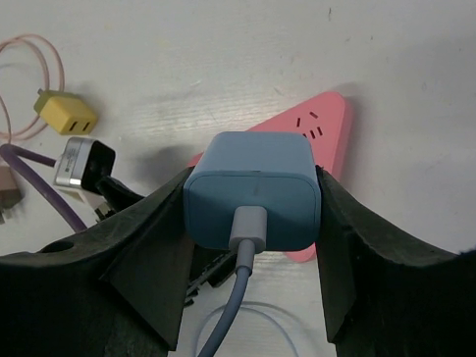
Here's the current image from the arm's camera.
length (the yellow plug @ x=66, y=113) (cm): 6
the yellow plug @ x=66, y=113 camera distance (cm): 37
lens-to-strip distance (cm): 30
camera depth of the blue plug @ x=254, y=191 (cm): 12
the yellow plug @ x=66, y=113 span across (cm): 4
